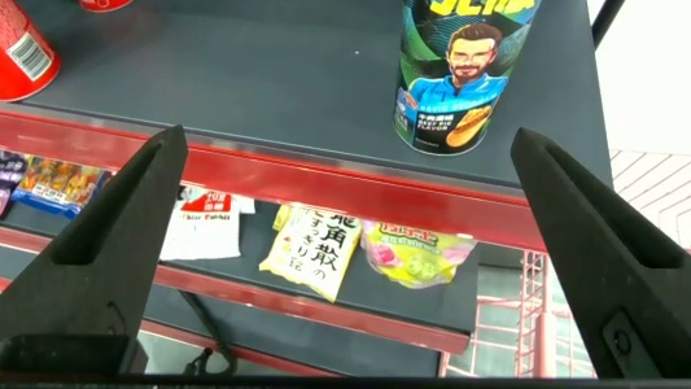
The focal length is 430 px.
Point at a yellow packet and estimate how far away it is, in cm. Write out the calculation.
Pixel: (412, 254)
Edges: (364, 250), (459, 265)
Apparent size = √((459 − 364)² + (265 − 250)²) = 96 px
True size ≈ 13.4 cm
Distance from the camera = focal length × true size / apparent size = 430 × 13.4 / 96 = 60.0 cm
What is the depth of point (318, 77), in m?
0.354
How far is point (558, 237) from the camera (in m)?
0.101
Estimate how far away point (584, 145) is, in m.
0.290
